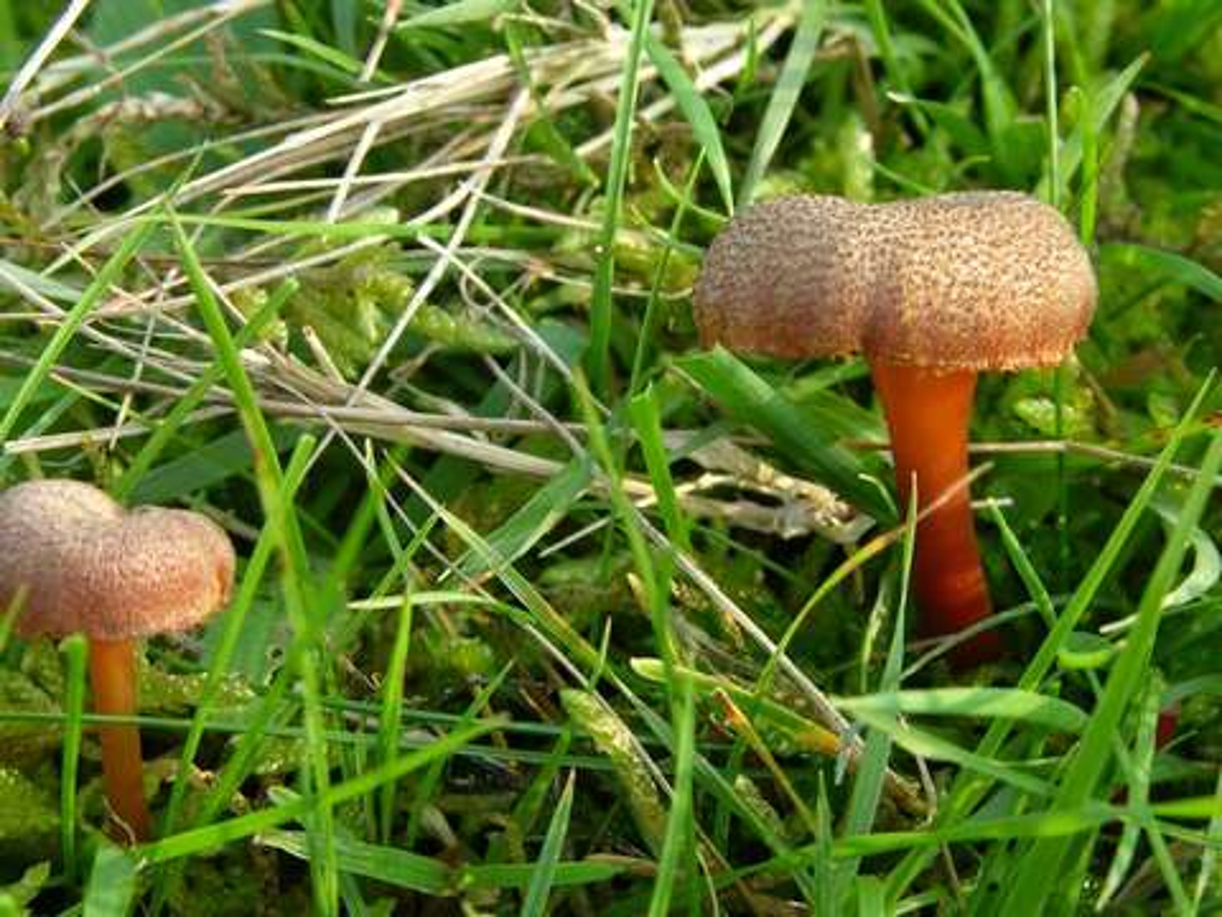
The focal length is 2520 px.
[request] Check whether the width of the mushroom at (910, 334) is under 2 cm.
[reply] nope
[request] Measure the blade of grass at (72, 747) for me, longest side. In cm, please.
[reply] about 1.9 cm
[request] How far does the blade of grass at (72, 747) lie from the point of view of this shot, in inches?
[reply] about 8.1 in
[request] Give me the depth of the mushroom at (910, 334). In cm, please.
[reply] about 21.5 cm
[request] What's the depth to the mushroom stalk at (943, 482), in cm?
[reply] about 23.7 cm
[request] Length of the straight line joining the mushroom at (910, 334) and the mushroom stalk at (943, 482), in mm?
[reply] about 26 mm
